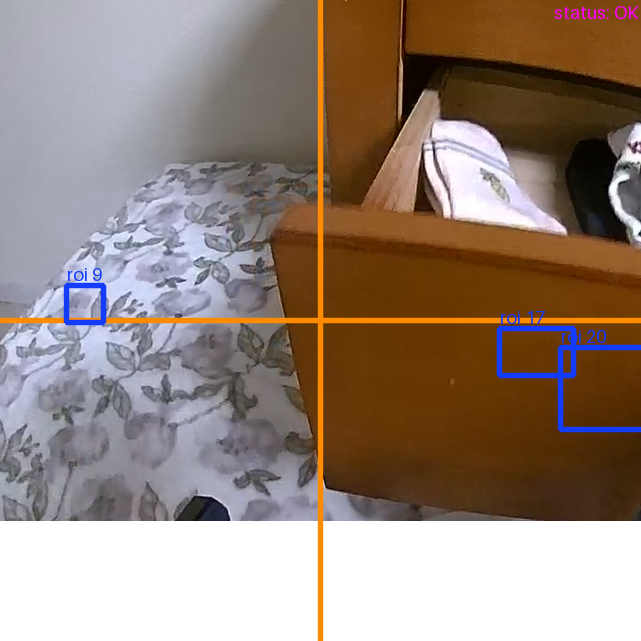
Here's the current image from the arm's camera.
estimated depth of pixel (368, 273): 144 millimeters
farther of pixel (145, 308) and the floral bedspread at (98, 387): pixel (145, 308)
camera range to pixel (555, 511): 192 millimeters
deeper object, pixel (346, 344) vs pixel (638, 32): pixel (638, 32)
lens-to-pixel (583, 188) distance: 310 millimeters
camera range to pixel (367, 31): 285 millimeters
